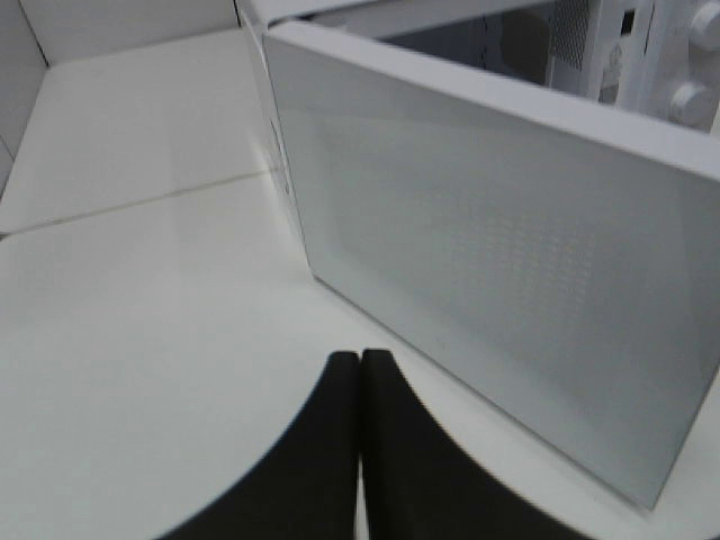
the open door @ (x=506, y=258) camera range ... 13.2 inches
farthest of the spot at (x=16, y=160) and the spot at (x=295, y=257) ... the spot at (x=16, y=160)
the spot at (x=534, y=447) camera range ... 16.0 inches
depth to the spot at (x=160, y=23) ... 42.6 inches
